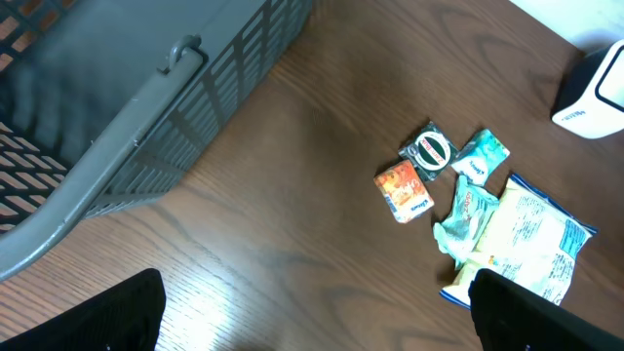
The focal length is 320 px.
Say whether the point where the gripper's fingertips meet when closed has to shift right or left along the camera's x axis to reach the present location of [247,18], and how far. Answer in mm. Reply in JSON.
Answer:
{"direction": "left", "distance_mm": 39}

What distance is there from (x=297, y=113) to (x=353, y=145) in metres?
0.092

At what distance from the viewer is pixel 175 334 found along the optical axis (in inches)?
15.52

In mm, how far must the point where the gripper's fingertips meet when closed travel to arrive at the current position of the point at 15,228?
138

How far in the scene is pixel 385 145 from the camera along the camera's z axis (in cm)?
46.6

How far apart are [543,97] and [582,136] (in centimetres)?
8.8

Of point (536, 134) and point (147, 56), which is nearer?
point (147, 56)

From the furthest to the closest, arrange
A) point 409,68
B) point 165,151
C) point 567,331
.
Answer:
1. point 409,68
2. point 165,151
3. point 567,331

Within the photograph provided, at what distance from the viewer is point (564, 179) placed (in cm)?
50.6

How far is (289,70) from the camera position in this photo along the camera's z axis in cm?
45.8

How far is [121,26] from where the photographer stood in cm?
40.1

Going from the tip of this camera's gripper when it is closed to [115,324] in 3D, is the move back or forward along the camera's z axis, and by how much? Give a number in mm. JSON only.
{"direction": "back", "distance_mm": 19}

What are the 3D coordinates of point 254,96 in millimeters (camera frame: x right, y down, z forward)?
(-84, -113, 446)

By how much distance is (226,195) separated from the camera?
42.4cm

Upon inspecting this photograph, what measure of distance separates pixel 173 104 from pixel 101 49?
323mm

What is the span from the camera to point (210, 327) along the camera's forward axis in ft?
1.317

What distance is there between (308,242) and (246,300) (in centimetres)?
11.1

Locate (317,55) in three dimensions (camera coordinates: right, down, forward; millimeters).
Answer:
(4, -179, 468)

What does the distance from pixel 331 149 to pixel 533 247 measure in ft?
0.983

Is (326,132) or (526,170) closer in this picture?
(326,132)

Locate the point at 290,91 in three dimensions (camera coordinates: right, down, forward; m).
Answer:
(-0.035, -0.122, 0.455)

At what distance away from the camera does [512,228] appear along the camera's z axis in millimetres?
438

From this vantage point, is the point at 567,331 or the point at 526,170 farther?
the point at 526,170

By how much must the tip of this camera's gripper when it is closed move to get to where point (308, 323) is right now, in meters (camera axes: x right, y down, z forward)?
(-0.007, 0.162, 0.325)

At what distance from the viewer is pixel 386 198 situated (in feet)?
1.446

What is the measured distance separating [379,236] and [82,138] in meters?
0.401

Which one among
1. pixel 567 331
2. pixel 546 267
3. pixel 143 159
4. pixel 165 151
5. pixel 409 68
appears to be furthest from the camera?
pixel 409 68
